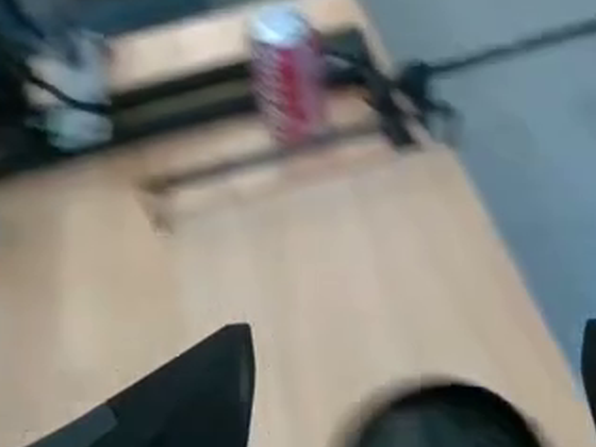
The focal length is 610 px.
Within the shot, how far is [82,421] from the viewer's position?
0.07 metres

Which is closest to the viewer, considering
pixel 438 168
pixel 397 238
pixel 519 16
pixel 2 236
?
pixel 397 238

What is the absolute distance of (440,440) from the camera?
0.14 m

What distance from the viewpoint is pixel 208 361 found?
0.09 metres

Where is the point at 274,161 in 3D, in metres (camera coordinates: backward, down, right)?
(-0.630, -0.062, -0.022)

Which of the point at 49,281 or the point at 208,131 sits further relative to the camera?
the point at 208,131

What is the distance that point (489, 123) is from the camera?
1620 mm

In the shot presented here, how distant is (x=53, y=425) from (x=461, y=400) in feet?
1.42

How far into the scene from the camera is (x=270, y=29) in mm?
531

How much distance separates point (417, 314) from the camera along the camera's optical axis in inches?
13.10

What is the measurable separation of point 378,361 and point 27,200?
468 mm

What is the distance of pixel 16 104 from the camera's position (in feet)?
2.01

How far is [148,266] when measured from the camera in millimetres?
573

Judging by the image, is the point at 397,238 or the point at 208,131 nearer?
the point at 397,238

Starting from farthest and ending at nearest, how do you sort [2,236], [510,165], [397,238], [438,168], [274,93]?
[510,165] > [2,236] > [274,93] > [438,168] > [397,238]

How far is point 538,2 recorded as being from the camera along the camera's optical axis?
1904 millimetres

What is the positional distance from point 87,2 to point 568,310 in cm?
159.0

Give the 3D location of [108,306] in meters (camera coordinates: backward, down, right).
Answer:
(-0.553, 0.074, -0.165)

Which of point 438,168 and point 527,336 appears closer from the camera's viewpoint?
point 527,336

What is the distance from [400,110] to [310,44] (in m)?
0.13

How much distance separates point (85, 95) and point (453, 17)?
5.031 ft

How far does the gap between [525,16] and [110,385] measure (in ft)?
5.87

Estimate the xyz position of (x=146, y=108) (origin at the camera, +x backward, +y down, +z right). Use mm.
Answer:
(-688, -123, -161)
